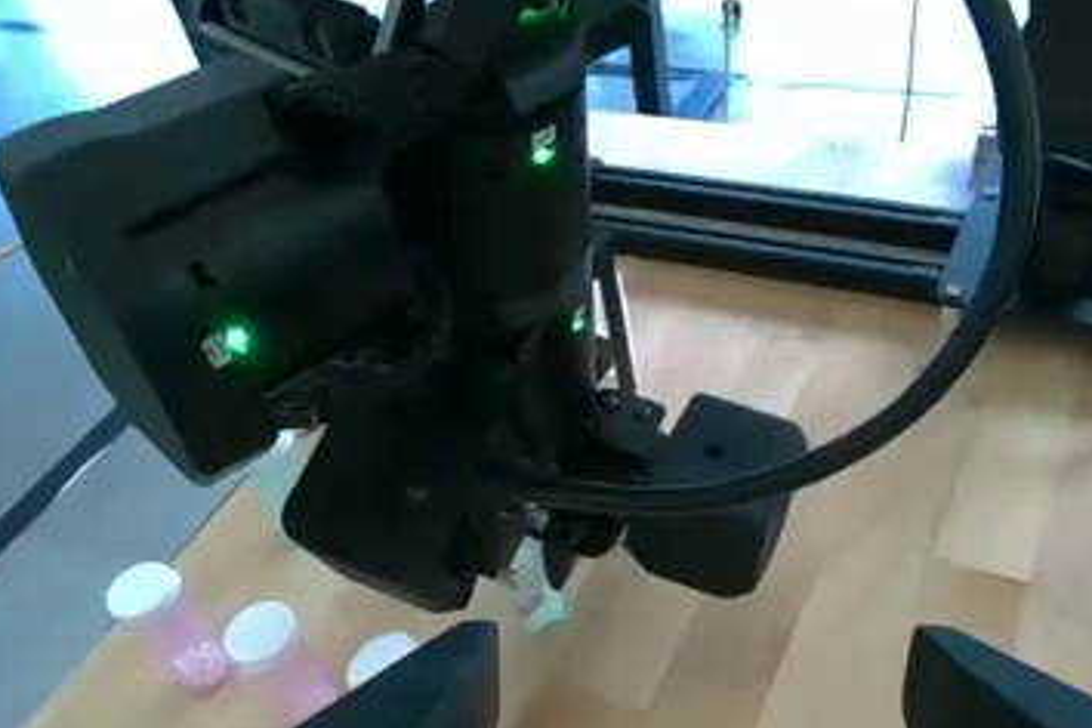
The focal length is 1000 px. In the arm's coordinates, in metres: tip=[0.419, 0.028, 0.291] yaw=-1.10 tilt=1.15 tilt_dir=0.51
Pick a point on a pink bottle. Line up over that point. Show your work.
Pink bottle: at (149, 606)
Spot straight below the gripper: below the picture
Gap right in the picture ≈ -0.206 m
Gap up in the picture ≈ 0.181 m
Picture right, in the arm's axes = (cos(yaw), sin(yaw)) = (cos(-1.10), sin(-1.10)) = (0.454, -0.891)
Picture up, in the arm's axes = (-sin(yaw), cos(yaw)) = (0.891, 0.454)
Move = gap right · picture right + gap up · picture up = -0.206 · (0.454, -0.891) + 0.181 · (0.891, 0.454) = (0.068, 0.266) m
New position = tip + move = (0.419, 0.028) + (0.068, 0.266) = (0.487, 0.294) m
Distance to move = √(0.068² + 0.266²) = 0.275 m
Already lined up (within 0.02 m)? 0.275 ≥ 0.02, so no
